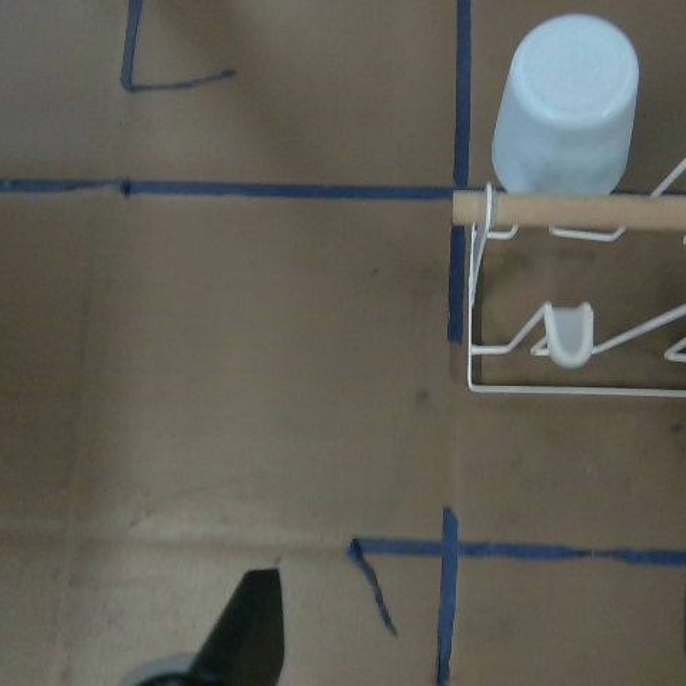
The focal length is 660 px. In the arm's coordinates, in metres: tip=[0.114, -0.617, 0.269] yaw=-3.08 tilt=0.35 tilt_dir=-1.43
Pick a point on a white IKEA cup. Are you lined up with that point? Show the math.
White IKEA cup: at (566, 113)
Spot straight below the gripper: (467, 535)
Offset right in the picture ≈ 0.049 m
Offset up in the picture ≈ 0.191 m
Picture right, in the arm's axes = (cos(yaw), sin(yaw)) = (cos(-3.08), sin(-3.08)) = (-0.998, -0.062)
Picture up, in the arm's axes = (-sin(yaw), cos(yaw)) = (0.062, -0.998)
Move = offset right × picture right + offset up × picture up = 0.049 × (-0.998, -0.062) + 0.191 × (0.062, -0.998) = (-0.037, -0.194) m
New position = tip + move = (0.114, -0.617) + (-0.037, -0.194) = (0.077, -0.811) m
Length of the move = √((-0.037)² + (-0.194)²) = 0.197 m
Lined up (within 0.02 m)? 0.197 ≥ 0.02, so no
